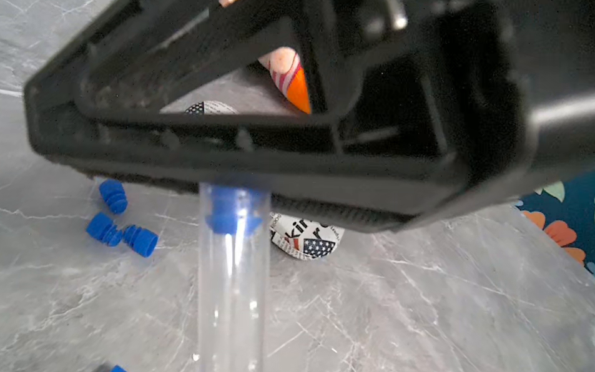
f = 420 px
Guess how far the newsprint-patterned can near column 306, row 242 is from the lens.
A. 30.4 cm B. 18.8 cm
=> A
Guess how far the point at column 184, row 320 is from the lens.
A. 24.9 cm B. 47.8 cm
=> A
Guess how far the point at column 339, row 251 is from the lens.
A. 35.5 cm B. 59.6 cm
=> A
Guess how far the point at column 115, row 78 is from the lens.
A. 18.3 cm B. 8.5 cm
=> B
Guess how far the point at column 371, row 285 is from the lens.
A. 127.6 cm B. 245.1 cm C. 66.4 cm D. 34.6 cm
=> D
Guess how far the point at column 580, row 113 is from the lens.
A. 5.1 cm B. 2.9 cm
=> A
